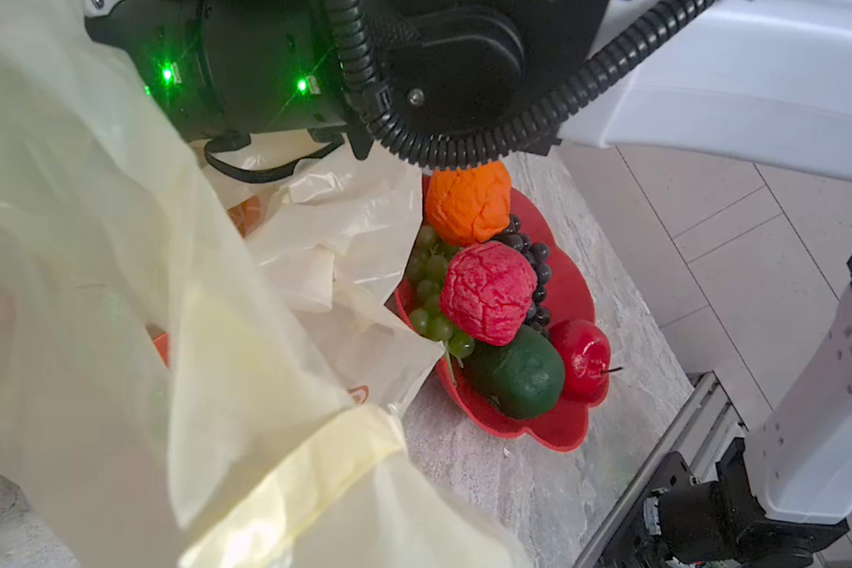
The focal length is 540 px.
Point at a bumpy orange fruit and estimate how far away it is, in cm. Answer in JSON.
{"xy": [469, 204], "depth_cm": 41.9}
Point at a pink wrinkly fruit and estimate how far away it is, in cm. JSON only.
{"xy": [489, 292], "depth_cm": 38.1}
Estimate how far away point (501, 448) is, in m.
0.449
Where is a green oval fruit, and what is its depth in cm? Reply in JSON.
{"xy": [517, 373], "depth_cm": 40.2}
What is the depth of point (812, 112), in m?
0.183
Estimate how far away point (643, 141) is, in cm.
20.7
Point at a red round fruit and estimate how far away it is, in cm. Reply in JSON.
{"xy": [581, 357], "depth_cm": 45.6}
